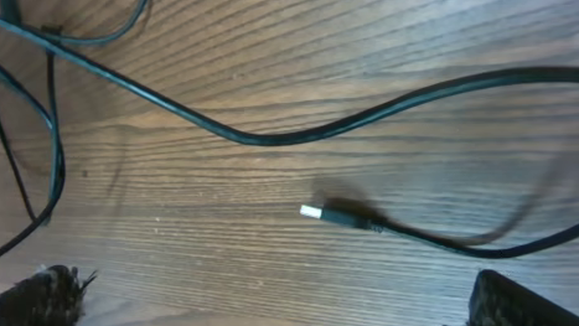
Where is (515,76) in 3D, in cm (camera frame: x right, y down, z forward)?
(10.7, -4.1, 18.9)

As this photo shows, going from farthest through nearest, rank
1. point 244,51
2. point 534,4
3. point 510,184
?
point 244,51 → point 510,184 → point 534,4

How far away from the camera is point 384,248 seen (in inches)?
9.58

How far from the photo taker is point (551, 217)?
0.200m

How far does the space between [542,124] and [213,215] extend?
0.211 m

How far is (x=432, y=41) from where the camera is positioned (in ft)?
0.658

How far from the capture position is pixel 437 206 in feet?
0.730

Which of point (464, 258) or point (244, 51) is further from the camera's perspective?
point (244, 51)

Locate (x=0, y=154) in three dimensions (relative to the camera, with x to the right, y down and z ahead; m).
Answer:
(-0.294, -0.009, 0.400)

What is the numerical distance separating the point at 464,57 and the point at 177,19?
0.589 feet

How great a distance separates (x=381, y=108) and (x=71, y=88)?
0.257 metres

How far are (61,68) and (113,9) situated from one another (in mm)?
81

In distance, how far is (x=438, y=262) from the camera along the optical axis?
23.1 centimetres

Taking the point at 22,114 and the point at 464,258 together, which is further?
the point at 22,114

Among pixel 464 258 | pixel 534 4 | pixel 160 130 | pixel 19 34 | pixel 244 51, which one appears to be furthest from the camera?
pixel 19 34

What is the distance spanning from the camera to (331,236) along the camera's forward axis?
257 millimetres

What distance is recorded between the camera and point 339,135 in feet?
0.775

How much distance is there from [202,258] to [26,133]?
0.707ft

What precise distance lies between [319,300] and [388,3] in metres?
0.190

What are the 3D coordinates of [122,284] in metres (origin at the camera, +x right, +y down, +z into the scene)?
(-0.152, 0.110, 0.365)

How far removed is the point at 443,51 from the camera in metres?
0.200

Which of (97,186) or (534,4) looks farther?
(97,186)

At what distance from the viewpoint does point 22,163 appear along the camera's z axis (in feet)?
1.265
